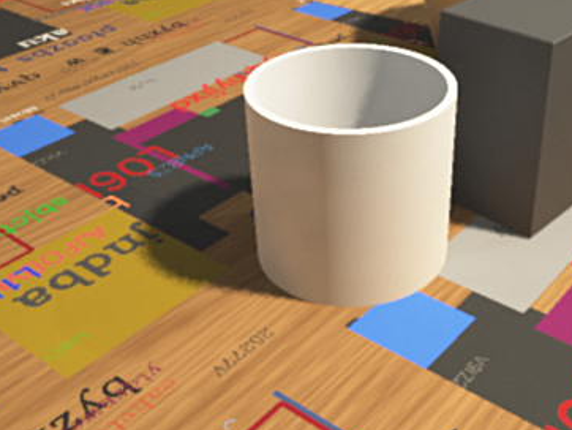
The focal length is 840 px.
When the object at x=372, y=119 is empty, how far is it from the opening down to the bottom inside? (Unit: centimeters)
Around 8.2 centimeters
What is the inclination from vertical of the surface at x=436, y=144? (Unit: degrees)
Around 0°
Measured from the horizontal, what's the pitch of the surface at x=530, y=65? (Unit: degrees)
Around 90°
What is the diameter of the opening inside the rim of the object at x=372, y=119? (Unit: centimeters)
Around 8.9 centimeters
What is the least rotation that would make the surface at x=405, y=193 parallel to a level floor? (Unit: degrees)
Around 90°
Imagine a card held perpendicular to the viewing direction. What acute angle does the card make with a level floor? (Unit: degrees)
Around 57°
